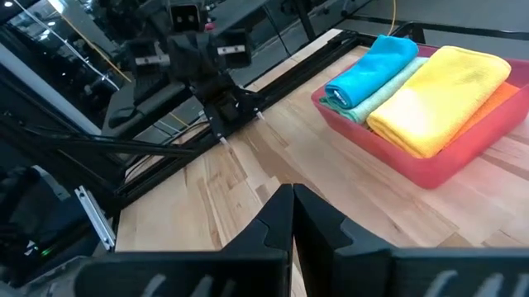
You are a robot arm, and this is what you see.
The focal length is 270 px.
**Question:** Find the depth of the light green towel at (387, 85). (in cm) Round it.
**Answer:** 42 centimeters

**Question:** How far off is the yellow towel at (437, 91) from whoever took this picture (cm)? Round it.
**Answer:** 35 centimeters

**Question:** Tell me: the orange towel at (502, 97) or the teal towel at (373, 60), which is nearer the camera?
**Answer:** the orange towel

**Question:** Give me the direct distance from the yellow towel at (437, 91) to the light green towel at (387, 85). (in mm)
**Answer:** 78 millimeters

